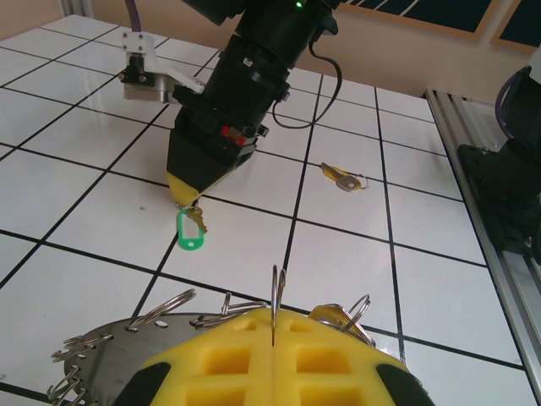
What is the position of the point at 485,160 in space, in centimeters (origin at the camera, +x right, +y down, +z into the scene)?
(30.4, -6.2, 46.4)

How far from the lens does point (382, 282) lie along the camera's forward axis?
0.298 meters

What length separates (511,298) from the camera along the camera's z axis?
0.307 meters

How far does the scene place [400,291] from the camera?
29.4 cm

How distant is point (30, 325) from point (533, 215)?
50.2 centimetres

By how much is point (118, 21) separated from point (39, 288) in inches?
25.52

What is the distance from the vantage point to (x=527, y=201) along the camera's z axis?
38.7cm

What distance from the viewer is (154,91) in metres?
0.282

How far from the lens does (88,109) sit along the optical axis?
1.374 ft

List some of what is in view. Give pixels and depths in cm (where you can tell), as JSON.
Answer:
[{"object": "green key", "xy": [193, 234], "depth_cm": 30.2}, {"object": "yellow key", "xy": [342, 178], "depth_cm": 40.0}, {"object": "keyring", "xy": [85, 343]}]

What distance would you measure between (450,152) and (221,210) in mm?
359

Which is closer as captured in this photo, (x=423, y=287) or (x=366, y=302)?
(x=366, y=302)

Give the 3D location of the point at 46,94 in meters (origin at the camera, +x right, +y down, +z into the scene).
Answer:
(-0.288, -0.143, 0.428)

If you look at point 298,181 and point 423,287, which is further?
point 298,181

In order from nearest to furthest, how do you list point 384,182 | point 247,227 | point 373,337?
point 373,337, point 247,227, point 384,182

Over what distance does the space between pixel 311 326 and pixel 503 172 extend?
1.354 ft

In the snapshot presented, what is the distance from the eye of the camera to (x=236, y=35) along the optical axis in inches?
9.92

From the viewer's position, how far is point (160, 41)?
2.010 ft
